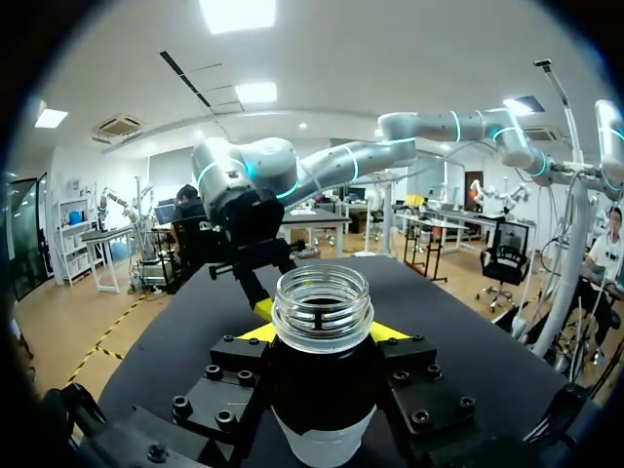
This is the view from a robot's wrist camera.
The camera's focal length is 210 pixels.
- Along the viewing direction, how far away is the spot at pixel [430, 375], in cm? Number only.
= 5.9
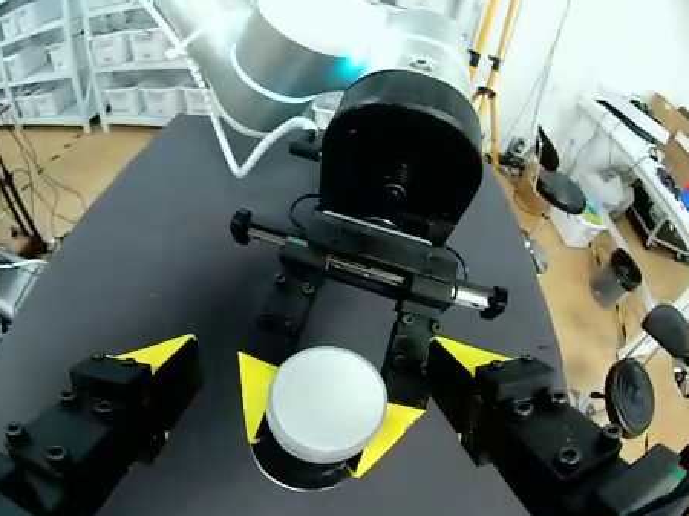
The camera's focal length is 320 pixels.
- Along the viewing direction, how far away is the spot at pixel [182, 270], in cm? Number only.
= 34.5
